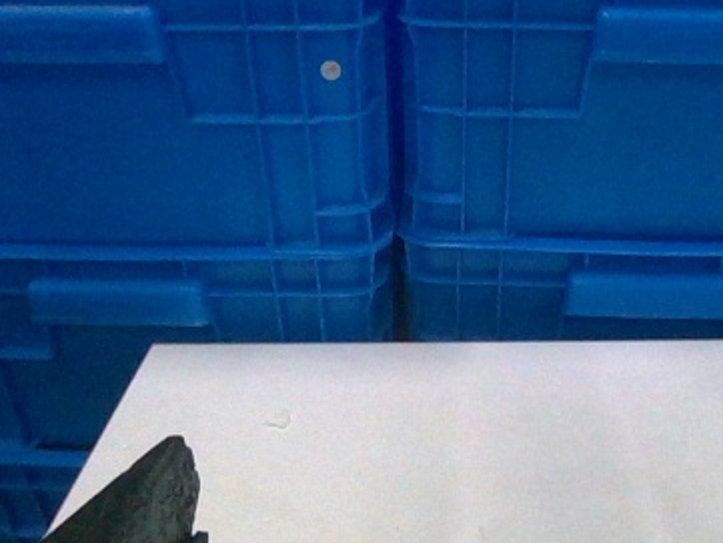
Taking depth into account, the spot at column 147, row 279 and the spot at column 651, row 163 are 308 mm apart.
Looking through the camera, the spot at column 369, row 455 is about 416 mm away.
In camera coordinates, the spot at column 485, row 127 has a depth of 460 mm.
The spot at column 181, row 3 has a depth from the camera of 418 mm.
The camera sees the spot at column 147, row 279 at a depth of 506 mm.
